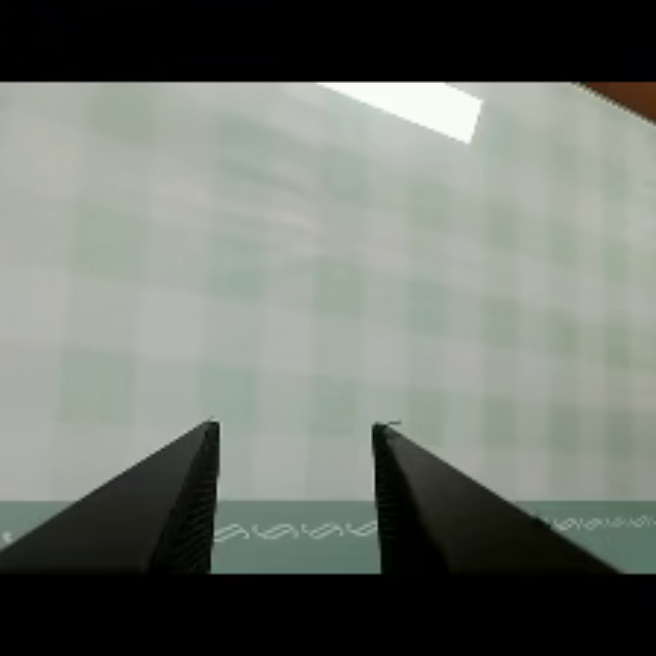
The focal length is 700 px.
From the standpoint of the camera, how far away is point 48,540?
0.080 meters

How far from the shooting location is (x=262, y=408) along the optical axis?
0.419 m

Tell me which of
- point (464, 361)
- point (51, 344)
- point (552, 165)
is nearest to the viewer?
point (51, 344)

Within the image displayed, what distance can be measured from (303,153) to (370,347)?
0.439 ft

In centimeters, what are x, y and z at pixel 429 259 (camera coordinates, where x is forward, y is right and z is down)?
(50.8, 8.9, -5.8)

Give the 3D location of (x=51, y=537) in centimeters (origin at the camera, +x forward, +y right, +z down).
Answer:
(8.1, -2.9, 2.3)

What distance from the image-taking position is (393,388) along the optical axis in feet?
1.564

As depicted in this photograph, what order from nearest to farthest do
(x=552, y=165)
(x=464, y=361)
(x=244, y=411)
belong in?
(x=244, y=411), (x=464, y=361), (x=552, y=165)

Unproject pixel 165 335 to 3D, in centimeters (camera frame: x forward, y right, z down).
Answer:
(39.0, -7.7, -0.2)

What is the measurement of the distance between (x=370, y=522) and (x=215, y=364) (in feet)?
0.492

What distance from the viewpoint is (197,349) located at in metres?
0.400

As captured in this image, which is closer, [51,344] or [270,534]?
[51,344]

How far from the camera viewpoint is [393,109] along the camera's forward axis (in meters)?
0.504

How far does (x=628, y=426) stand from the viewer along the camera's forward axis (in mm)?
623

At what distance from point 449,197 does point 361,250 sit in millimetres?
99

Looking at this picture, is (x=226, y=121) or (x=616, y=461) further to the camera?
(x=616, y=461)

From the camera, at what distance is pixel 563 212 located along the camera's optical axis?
1.976 ft

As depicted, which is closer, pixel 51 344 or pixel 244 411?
pixel 51 344

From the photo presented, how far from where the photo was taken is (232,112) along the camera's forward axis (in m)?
0.429

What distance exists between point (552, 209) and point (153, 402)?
387 mm

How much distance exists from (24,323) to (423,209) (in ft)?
0.949

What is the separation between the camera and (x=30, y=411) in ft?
1.137

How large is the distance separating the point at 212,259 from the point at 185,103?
0.093 metres
